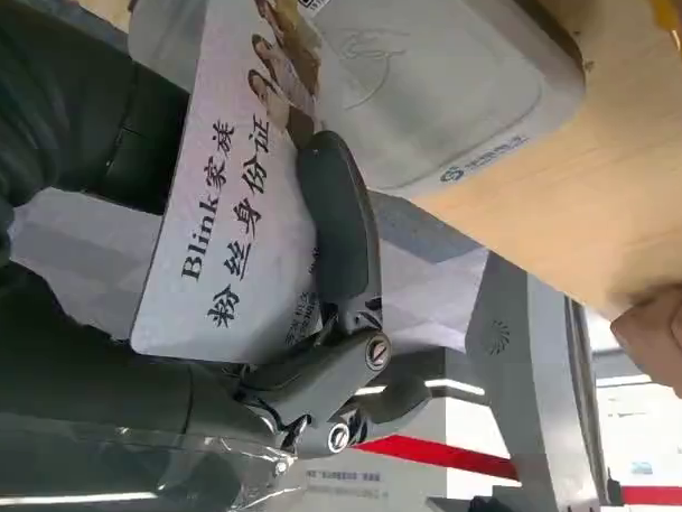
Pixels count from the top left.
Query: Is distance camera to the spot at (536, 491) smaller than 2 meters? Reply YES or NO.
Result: YES.
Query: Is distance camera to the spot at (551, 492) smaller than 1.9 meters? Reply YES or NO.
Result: YES.
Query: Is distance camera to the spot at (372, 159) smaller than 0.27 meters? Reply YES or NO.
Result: YES.
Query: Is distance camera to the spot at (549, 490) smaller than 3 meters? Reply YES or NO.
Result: YES.
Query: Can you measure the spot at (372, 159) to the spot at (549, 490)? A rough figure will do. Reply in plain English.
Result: The spot at (372, 159) and the spot at (549, 490) sit about 1.19 meters from each other.
